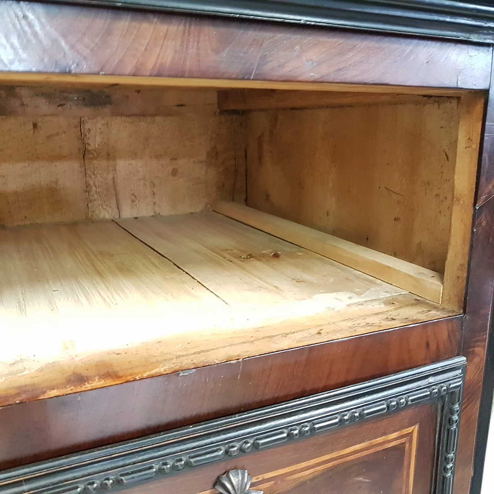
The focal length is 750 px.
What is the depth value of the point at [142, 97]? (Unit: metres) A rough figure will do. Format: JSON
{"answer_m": 1.08}

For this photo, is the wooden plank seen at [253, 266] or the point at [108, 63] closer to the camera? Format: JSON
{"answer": "point at [108, 63]"}

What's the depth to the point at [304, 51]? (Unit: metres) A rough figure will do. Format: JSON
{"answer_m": 0.62}

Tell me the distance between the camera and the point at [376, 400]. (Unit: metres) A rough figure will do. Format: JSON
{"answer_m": 0.70}

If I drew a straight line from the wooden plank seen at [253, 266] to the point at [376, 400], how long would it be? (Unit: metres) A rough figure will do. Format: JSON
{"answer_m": 0.24}

